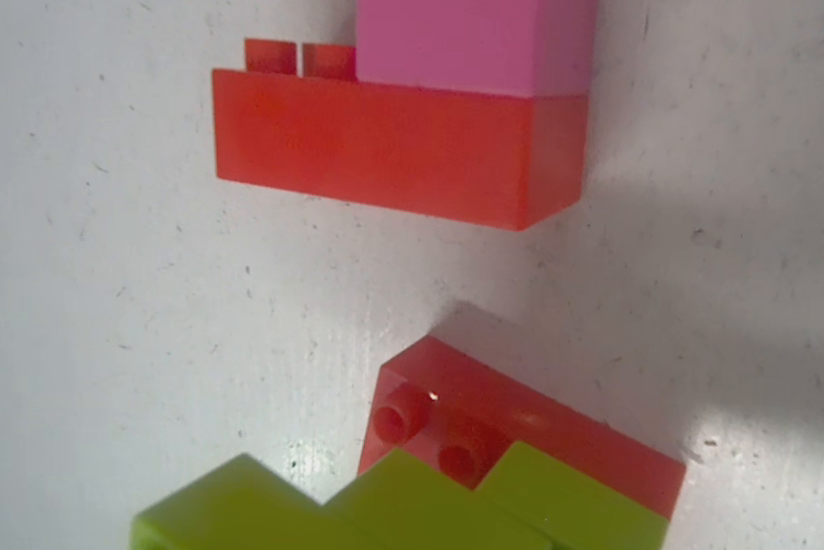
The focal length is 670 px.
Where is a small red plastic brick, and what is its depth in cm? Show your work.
Position in the image: (455, 412)
Endpoints: (374, 401), (637, 441)
Size in pixels = sqrt((637 - 374)**2 + (441 - 401)**2) = 266 px
Physical size ~ 5.3 cm
Distance = focal length * physical size / size in pixels = 670 * 5.3 / 266 = 13.3 cm
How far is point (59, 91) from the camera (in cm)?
17.9
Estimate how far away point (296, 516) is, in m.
0.090
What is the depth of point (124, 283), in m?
0.186
